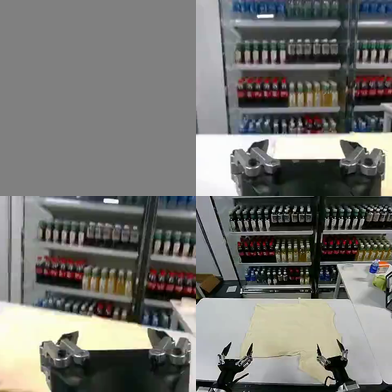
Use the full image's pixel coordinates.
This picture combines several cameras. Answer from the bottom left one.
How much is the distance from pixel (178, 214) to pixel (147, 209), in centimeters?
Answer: 23.1 centimeters
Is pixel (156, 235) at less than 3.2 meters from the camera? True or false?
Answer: True
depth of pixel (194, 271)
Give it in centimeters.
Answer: 132.0 centimeters
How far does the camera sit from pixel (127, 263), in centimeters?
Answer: 144.0 centimeters
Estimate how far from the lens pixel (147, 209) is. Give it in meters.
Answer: 1.187 meters
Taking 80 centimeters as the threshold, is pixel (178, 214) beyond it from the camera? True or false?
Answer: True
